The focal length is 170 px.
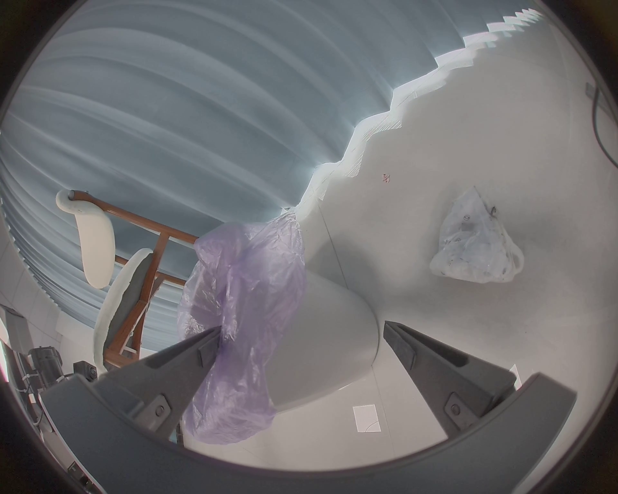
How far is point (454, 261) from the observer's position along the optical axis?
151mm

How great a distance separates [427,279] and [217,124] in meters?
0.606

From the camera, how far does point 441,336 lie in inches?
6.63

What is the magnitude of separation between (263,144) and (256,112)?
10.1 centimetres

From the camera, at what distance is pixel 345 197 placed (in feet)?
1.459

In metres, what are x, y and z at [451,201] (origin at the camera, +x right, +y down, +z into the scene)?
(0.236, -0.077, 0.219)

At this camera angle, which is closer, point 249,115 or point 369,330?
point 369,330

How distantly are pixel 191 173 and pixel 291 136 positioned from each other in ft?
1.149

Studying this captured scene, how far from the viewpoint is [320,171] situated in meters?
0.589

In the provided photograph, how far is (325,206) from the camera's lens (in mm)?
504

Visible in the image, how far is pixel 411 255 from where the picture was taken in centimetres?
24.8

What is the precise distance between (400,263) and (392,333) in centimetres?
20.6

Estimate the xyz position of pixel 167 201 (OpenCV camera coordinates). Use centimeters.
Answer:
(-53.0, -17.4, 50.2)

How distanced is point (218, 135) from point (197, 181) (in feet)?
0.579

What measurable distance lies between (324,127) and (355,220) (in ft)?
0.936

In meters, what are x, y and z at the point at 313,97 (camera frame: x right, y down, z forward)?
(0.014, -0.423, 0.372)

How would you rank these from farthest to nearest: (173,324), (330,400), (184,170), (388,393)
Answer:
(173,324)
(184,170)
(330,400)
(388,393)

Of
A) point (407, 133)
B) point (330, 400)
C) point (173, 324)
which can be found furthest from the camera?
point (173, 324)

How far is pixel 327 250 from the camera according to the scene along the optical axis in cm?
42.1

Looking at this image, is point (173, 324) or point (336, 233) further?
point (173, 324)

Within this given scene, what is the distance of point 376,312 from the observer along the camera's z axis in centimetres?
25.8

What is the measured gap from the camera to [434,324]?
0.182 m

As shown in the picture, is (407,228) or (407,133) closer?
(407,228)
